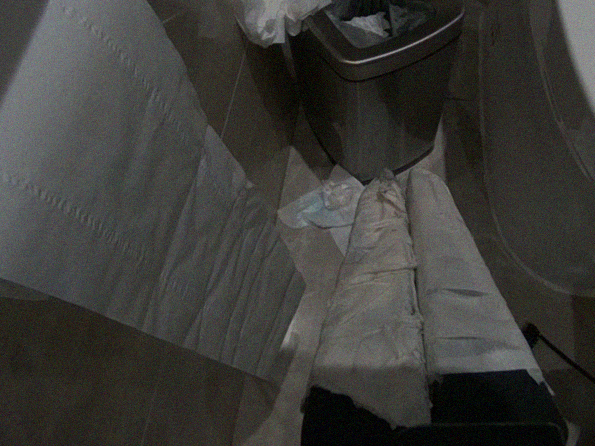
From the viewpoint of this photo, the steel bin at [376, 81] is 54.7 centimetres away.
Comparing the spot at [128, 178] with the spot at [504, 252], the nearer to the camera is the spot at [128, 178].
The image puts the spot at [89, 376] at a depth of 34.9 centimetres.
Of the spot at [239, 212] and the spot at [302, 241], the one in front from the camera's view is the spot at [239, 212].
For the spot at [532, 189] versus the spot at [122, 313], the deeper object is the spot at [532, 189].
